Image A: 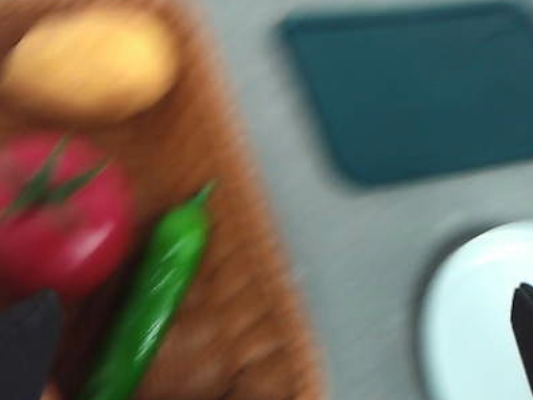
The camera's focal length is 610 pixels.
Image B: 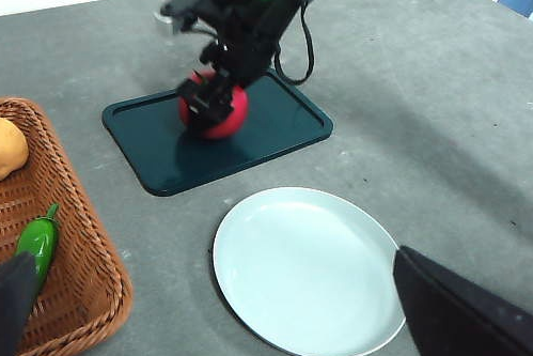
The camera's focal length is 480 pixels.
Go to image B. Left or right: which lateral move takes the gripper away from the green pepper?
right
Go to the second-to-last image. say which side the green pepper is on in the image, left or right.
left
